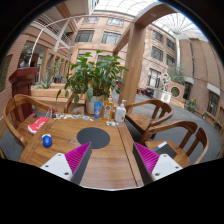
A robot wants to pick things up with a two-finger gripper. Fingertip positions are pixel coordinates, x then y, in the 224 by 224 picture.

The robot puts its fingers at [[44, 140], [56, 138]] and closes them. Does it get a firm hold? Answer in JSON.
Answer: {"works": false, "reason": "finger_hits_object"}

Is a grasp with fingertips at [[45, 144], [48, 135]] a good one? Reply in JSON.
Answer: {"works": false, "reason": "finger_hits_object"}

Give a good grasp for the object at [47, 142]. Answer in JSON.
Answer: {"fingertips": [[41, 141], [53, 139]]}

